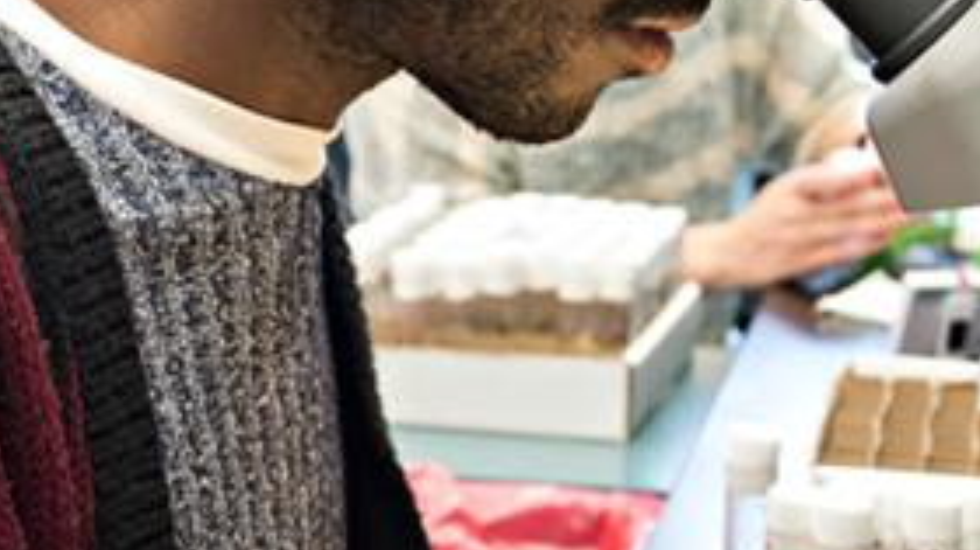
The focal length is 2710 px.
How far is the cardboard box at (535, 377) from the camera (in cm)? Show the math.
Edge pixels: (385, 414), (695, 351)
Physical span ≈ 23.8 cm
Span in pixels = √((695 - 385)² + (414 - 351)²) = 316 px
Depth = focal length × physical span / span in pixels = 2710 × 23.8 / 316 = 204.1 cm
